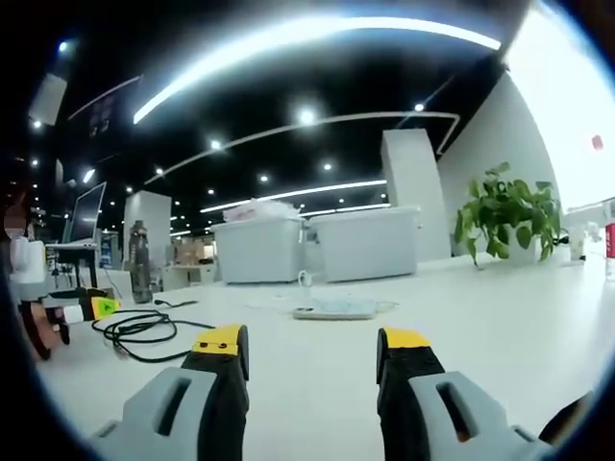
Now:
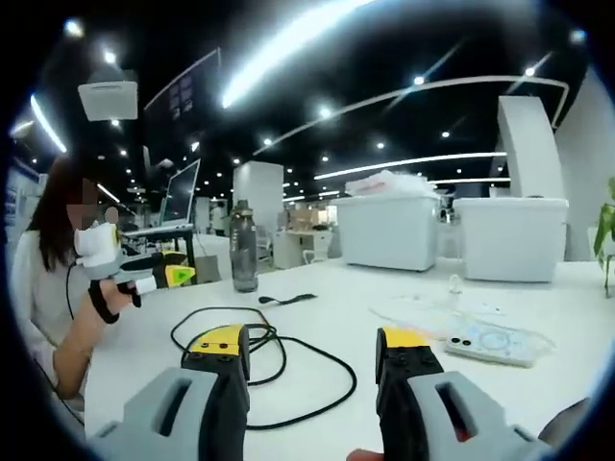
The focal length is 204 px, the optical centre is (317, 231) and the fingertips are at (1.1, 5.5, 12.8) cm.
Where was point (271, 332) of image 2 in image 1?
[166, 318]
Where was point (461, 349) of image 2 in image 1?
[306, 313]
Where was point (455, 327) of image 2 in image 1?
[305, 304]
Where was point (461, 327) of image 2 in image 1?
[310, 304]
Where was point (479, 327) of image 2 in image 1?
[325, 302]
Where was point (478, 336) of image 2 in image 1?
[321, 305]
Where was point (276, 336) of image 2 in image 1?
[170, 319]
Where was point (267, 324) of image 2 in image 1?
[162, 313]
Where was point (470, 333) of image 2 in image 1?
[315, 305]
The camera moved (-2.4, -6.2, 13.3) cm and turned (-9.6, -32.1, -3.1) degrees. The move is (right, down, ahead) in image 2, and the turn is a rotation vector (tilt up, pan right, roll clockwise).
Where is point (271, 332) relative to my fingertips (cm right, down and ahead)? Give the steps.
Match in image 1: (166, 318)
Lens distortion: too large to triangulate
Estimated depth ~ 28.5 cm
Right of the camera ~ -7.2 cm
Down from the camera ~ 15.9 cm
From the fingertips = (right, down, depth) - fingertips = (-7.2, 15.9, 28.5) - (1.1, 5.5, 12.8) = (-8.3, 10.4, 15.7) cm
Between the fingers? no
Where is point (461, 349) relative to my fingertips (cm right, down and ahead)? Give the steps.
Match in image 1: (306, 313)
Lens distortion: too large to triangulate
Estimated depth ~ 18.0 cm
Right of the camera ~ 18.6 cm
Down from the camera ~ 15.2 cm
From the fingertips = (right, down, depth) - fingertips = (18.6, 15.2, 18.0) - (1.1, 5.5, 12.8) = (17.5, 9.7, 5.2) cm
Between the fingers? no
